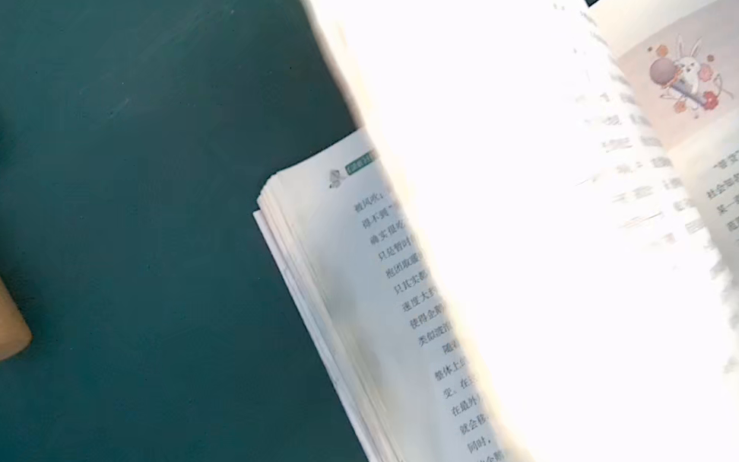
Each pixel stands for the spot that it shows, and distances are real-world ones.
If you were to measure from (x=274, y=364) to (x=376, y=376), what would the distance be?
1.92 inches

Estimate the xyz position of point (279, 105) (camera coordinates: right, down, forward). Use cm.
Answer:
(-4.2, -6.0, 27.9)

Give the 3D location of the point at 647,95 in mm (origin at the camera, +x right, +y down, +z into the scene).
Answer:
(138, -63, 228)

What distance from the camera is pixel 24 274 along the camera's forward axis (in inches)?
11.51

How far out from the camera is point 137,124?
11.55 inches

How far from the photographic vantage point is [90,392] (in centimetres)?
27.6

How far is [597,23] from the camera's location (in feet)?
0.789

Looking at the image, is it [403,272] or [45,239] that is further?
[45,239]

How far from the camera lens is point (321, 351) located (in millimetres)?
253

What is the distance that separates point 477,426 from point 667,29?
20.6 cm

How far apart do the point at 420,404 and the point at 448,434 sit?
18mm

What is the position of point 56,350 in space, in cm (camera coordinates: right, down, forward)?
(-13.8, 5.1, 28.3)

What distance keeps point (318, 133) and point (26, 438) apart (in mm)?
183

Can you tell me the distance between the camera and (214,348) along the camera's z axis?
26.6 centimetres

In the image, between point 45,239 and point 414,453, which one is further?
point 45,239

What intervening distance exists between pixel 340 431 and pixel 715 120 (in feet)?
0.745

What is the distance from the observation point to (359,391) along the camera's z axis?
244 mm

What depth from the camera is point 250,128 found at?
0.280 m

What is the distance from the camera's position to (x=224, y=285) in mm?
270

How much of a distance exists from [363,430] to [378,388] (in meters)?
0.019
